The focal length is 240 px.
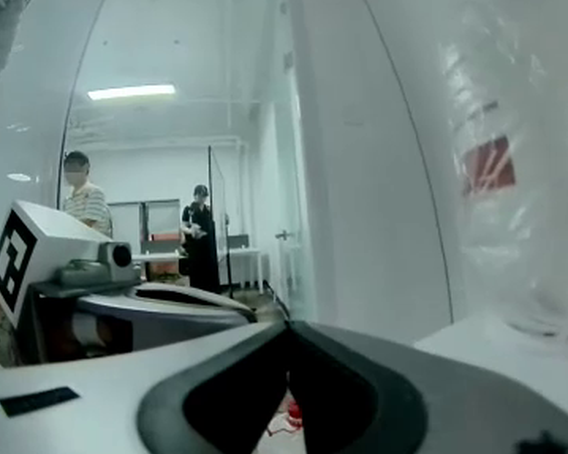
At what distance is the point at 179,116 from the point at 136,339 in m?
4.51

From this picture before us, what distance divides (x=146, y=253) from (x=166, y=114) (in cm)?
245.8

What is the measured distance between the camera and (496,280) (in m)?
0.24

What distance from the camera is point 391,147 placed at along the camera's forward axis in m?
0.70

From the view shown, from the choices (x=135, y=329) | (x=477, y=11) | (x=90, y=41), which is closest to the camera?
(x=135, y=329)

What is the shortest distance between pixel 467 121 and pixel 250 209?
4265 mm

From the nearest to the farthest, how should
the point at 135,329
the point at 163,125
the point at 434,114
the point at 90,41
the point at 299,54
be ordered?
1. the point at 135,329
2. the point at 434,114
3. the point at 299,54
4. the point at 90,41
5. the point at 163,125

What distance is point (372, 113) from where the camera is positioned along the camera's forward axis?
29.56 inches

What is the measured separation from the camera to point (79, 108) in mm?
3136

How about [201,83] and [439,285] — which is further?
[201,83]

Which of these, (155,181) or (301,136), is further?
(155,181)

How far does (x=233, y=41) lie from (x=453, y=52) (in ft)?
10.53

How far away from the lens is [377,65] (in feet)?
2.26

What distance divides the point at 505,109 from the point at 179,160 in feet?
15.42

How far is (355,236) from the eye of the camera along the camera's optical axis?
79.2 centimetres

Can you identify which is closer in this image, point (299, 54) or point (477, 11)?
point (477, 11)

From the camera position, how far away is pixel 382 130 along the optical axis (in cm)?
72.3

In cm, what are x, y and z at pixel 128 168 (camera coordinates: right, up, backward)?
(-300.1, 106.8, -406.6)

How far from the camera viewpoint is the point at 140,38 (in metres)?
2.33

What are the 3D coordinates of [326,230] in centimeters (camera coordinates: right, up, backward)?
(14.4, -1.2, -80.0)

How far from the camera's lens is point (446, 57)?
25.2 cm

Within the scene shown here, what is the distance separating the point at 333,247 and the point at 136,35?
11.919 ft

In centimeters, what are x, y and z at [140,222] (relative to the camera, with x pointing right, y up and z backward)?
(-267.9, 4.4, -409.4)
